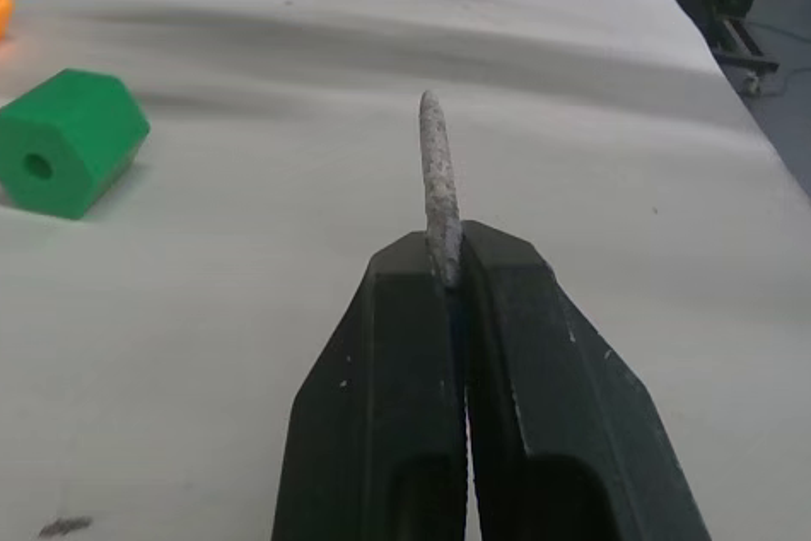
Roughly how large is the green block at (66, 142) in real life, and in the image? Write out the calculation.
Physical size ≈ 3.9 cm
Opposite edges: (5, 188), (130, 95)
Size in the image = √((130 − 5)² + (188 − 95)²) = 156 px
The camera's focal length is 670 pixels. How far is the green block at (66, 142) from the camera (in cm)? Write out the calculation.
Depth = focal length × physical size ÷ size in the image = 670 × 3.9 ÷ 156 = 16.8 cm
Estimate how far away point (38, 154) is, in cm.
16.4
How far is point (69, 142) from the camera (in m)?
0.16
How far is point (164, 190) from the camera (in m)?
0.19
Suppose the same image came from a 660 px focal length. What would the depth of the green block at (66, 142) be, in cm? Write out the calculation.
Depth = focal length × physical size ÷ size in the image = 660 × 3.9 ÷ 156 = 16.5 cm
